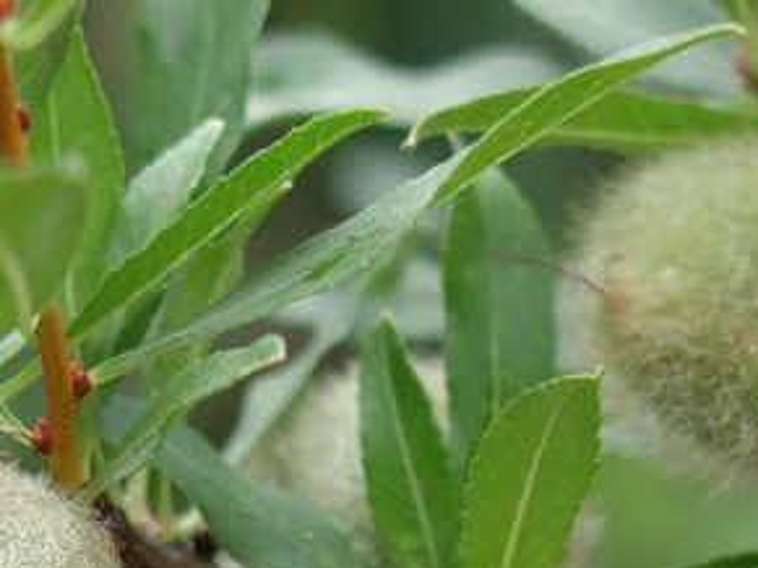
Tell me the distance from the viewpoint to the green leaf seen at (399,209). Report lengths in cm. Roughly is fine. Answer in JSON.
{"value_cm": 14}
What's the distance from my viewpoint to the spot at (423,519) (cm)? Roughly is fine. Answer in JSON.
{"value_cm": 16}
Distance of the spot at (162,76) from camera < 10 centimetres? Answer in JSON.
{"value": false}
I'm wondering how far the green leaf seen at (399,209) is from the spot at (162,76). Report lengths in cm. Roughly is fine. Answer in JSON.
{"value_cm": 3}
